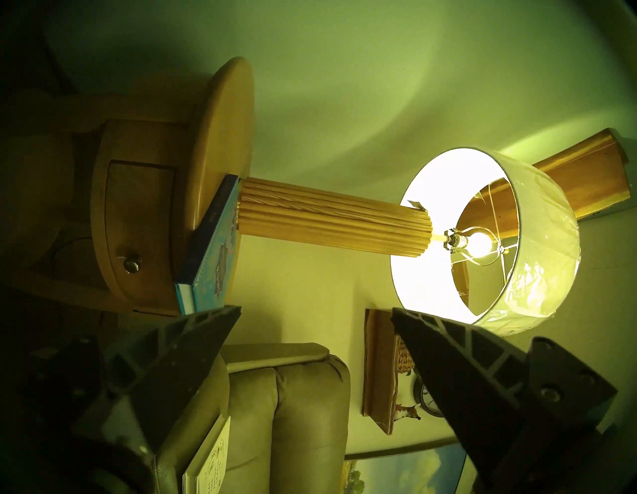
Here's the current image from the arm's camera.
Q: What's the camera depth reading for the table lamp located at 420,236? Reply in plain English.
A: The camera is separated from the table lamp located at 420,236 by 52.7 centimeters.
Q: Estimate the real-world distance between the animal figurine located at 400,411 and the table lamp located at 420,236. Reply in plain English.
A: The distance separating the animal figurine located at 400,411 and the table lamp located at 420,236 is roughly 115.2 centimeters.
